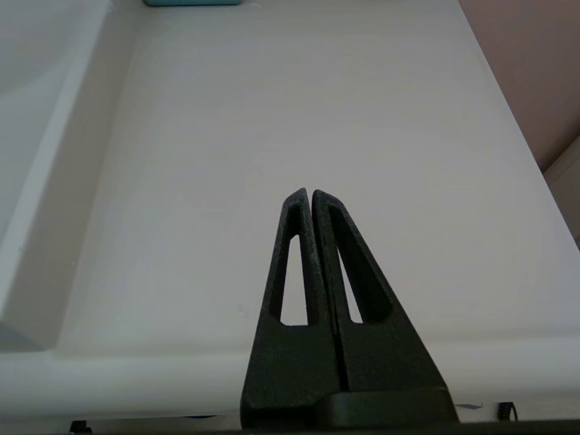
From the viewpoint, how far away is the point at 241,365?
0.789 feet

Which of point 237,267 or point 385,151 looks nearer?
point 237,267

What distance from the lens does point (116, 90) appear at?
0.367 metres

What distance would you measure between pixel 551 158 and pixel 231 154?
77.4 centimetres

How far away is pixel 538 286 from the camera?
0.914 feet

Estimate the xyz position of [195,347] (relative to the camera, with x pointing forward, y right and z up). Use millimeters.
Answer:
(253, -62, -85)

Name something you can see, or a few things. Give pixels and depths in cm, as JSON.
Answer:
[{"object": "bare counter", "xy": [307, 121], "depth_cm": 36.2}]

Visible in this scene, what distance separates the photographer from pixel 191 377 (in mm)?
240

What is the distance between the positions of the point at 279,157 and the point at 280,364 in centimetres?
27.8

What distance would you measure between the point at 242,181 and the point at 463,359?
208mm

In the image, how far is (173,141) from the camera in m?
0.348

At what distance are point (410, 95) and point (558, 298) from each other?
0.220 m

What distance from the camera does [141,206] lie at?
31.1cm

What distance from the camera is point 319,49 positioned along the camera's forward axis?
16.41 inches

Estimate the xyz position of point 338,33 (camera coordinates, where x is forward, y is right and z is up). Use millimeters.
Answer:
(432, 53, 205)

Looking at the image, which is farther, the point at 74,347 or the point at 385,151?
the point at 385,151

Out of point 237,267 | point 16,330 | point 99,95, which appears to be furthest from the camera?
point 99,95

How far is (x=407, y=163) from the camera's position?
33.7cm
